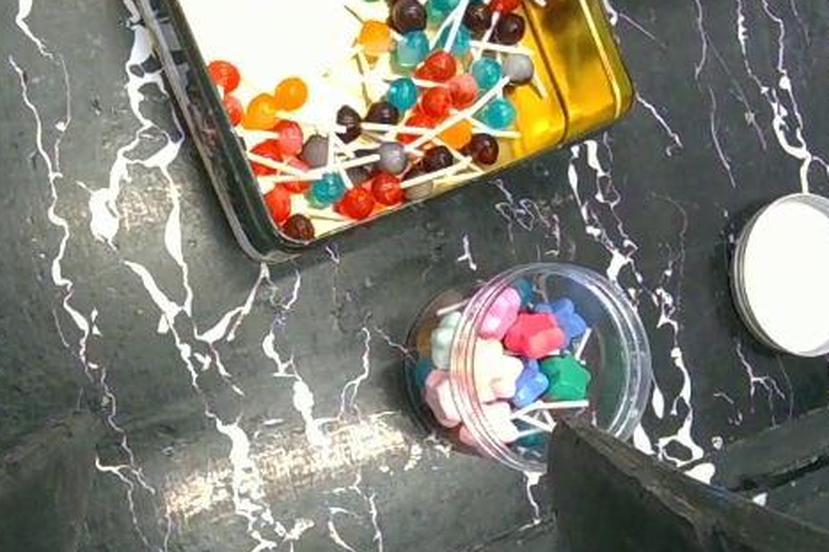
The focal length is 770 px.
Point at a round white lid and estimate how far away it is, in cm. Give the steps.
Location: (801, 276)
Edges: (800, 194), (800, 355)
Size in the image = 355 - 194 = 161 px
Physical size ~ 8.7 cm
Distance = focal length * physical size / size in the image = 770 * 8.7 / 161 = 41.6 cm
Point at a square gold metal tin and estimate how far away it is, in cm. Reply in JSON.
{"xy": [572, 45], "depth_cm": 33.7}
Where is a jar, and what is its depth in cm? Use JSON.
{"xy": [462, 343], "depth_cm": 29.5}
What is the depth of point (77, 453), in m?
0.143
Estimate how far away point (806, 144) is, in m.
0.413
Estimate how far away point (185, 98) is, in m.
0.308
